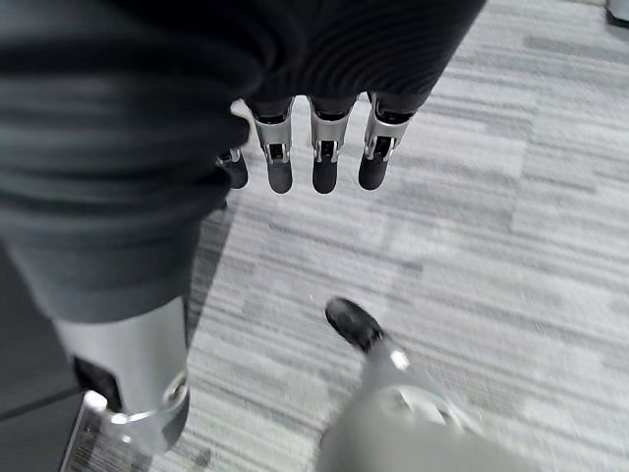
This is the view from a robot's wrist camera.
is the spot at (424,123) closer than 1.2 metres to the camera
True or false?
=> true
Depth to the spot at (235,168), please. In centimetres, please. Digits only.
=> 15.1
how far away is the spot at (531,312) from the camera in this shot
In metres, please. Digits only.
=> 0.550
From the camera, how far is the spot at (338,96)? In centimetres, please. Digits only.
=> 8.7
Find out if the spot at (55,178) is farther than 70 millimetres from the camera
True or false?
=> false
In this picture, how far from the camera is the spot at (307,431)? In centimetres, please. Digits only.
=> 61.4
